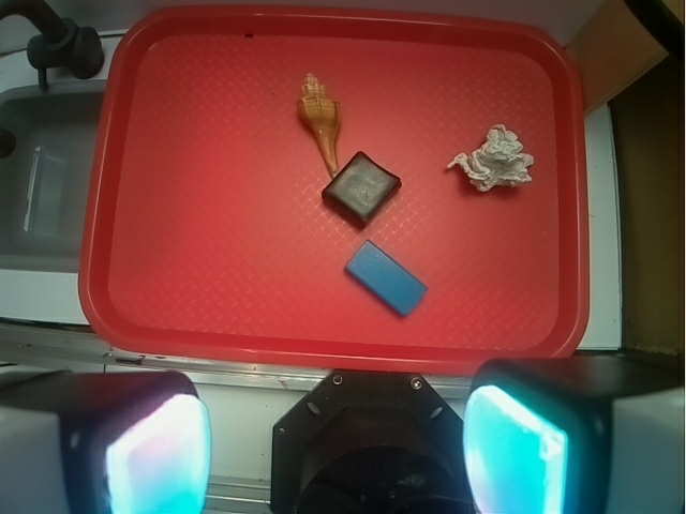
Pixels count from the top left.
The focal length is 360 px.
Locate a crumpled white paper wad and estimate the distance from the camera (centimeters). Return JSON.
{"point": [494, 160], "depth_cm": 28.5}
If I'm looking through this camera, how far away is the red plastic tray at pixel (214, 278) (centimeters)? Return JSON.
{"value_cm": 29.7}
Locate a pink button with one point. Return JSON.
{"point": null}
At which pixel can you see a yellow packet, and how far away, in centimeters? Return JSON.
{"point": null, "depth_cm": null}
